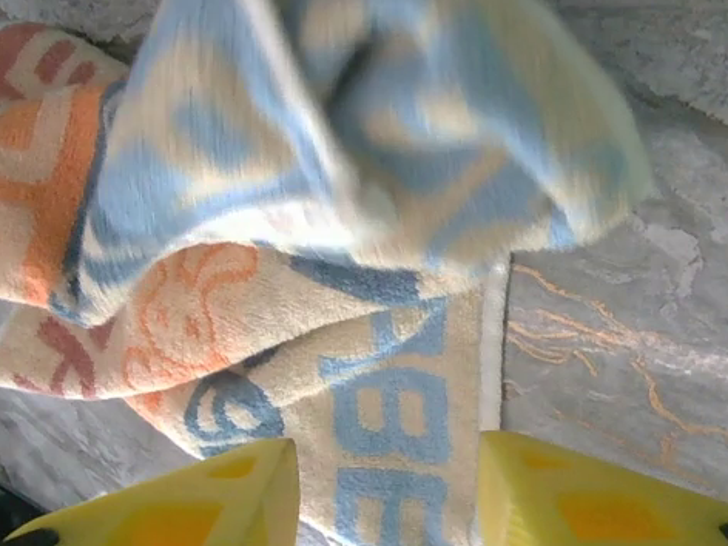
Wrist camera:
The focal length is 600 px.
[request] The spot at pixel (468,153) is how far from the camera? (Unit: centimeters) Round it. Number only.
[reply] 11
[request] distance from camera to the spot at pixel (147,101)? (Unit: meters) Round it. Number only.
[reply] 0.12
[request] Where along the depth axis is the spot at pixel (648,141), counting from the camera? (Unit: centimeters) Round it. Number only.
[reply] 13
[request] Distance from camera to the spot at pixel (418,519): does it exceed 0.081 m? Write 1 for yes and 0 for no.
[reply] 1
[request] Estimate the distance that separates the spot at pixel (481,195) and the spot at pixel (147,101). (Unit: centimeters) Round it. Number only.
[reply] 7
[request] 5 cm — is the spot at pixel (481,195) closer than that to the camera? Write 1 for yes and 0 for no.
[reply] 0
